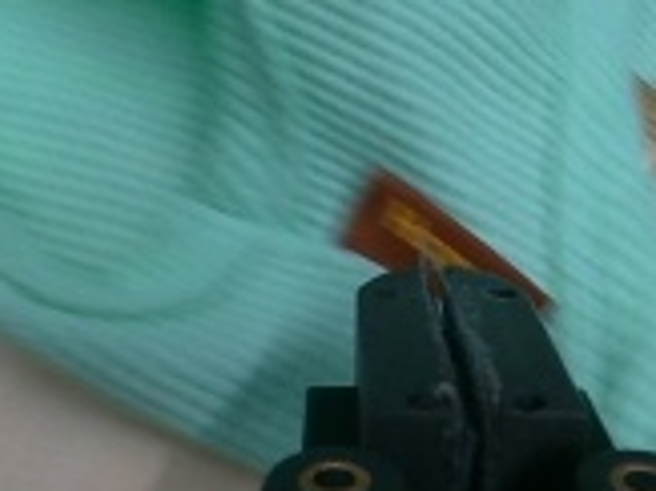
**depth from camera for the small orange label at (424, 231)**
around 117 millimeters

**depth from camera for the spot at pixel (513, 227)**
around 118 millimeters

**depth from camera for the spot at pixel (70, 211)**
around 114 millimeters

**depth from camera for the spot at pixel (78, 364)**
around 113 millimeters

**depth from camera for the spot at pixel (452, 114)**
around 120 millimeters

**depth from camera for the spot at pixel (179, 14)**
around 128 millimeters

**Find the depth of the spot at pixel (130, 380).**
around 107 millimeters

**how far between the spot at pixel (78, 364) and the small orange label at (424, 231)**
around 48 millimeters

